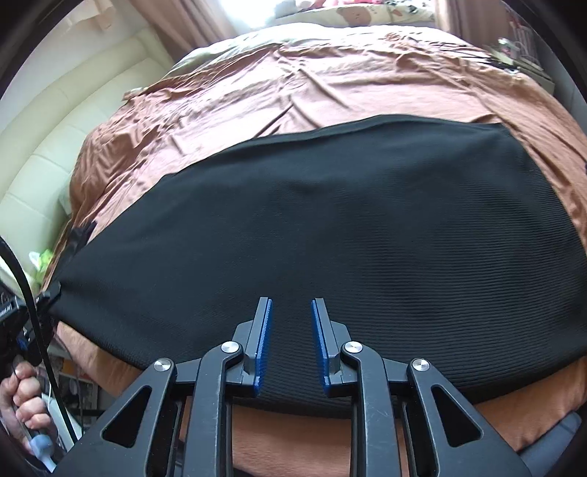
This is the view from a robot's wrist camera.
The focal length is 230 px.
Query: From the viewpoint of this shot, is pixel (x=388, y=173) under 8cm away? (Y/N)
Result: N
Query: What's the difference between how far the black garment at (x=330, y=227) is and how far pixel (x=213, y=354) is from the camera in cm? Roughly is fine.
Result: Just about 12cm.
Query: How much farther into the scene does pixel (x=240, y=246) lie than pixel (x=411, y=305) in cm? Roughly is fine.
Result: Depth difference is 7cm.
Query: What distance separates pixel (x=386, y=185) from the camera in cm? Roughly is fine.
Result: 19cm from the camera.
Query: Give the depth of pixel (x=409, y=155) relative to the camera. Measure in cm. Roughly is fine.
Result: Its depth is about 20cm.
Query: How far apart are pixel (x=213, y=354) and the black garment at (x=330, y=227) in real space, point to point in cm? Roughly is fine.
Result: ~15cm
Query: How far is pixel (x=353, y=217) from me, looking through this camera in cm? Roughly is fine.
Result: Depth: 19cm.
